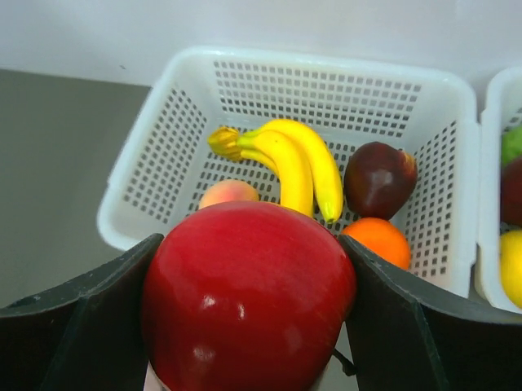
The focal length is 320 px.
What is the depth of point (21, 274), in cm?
41.9
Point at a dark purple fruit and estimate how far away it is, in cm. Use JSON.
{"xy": [379, 179], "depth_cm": 33.2}
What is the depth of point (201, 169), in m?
0.440
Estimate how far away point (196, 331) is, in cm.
8.6
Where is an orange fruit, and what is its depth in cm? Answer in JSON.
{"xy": [378, 240], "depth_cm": 31.5}
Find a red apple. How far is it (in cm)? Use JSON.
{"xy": [249, 297], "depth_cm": 8.7}
